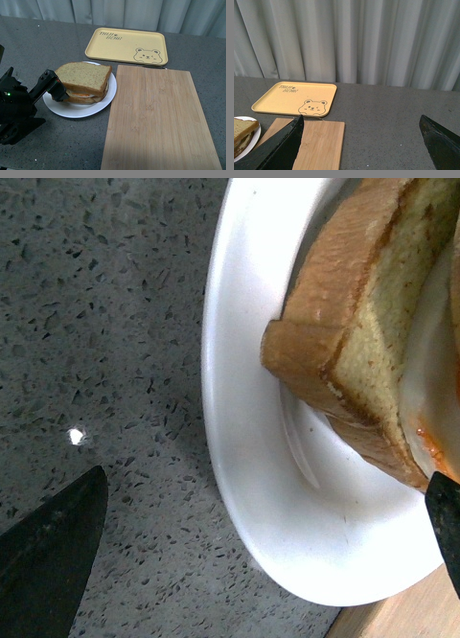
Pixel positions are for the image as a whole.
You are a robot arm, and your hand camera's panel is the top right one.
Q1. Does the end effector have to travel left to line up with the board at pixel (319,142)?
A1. Yes

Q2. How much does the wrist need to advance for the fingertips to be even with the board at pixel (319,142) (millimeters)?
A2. 191

